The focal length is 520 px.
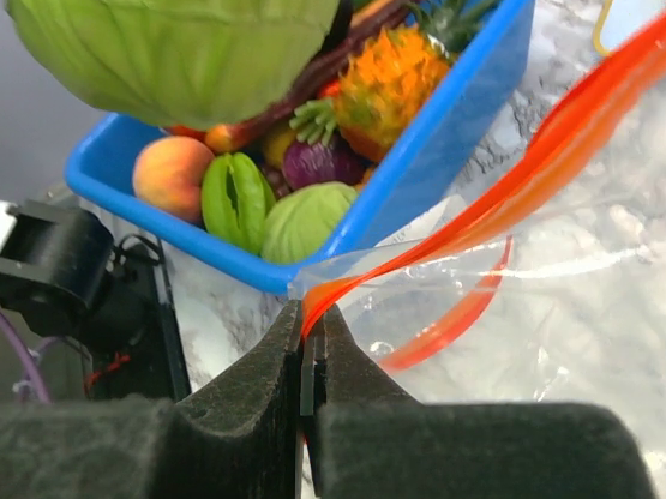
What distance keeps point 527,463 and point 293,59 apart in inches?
5.45

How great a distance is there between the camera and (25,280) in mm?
362

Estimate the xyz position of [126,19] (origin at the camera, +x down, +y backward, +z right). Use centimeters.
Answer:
(-5.8, -12.9, -5.2)

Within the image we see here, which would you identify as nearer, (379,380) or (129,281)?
(379,380)

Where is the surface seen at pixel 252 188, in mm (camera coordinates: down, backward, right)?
(-50, -426, -66)

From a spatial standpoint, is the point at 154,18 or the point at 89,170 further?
the point at 89,170

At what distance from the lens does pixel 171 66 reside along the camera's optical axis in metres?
0.138

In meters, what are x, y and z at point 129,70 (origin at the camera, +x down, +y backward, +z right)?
(-0.048, -0.140, -0.055)

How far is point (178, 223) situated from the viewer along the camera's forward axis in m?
0.372

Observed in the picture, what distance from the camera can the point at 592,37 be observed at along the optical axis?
470 mm

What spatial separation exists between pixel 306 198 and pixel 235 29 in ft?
0.859

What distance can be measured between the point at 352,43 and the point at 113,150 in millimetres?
239

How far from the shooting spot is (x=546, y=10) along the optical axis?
1.859ft

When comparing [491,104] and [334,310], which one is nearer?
[334,310]

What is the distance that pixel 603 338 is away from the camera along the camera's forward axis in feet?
1.139

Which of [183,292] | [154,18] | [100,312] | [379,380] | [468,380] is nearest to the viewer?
[379,380]

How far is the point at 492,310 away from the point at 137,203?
0.282 meters

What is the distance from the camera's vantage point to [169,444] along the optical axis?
0.032 meters

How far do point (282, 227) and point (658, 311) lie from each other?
0.266 m

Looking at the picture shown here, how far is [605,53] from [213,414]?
509mm

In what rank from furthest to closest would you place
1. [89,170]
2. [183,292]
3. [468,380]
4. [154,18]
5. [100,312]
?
[183,292]
[89,170]
[100,312]
[468,380]
[154,18]

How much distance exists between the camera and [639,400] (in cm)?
32.3

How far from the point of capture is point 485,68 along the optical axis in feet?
1.310
